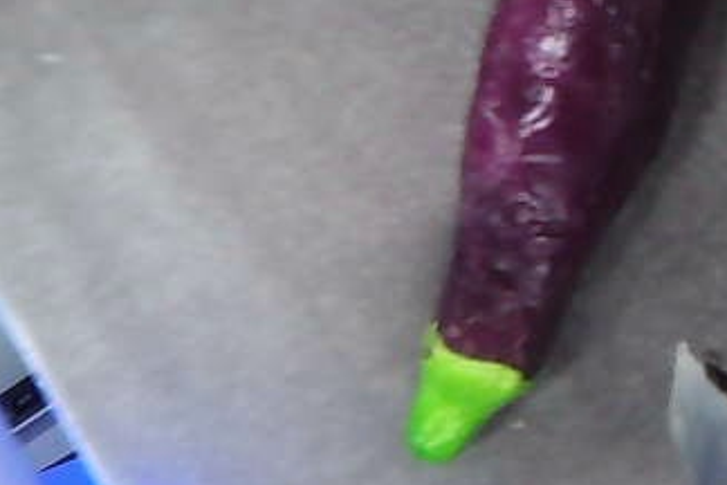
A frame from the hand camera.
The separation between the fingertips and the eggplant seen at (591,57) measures 77 millimeters.
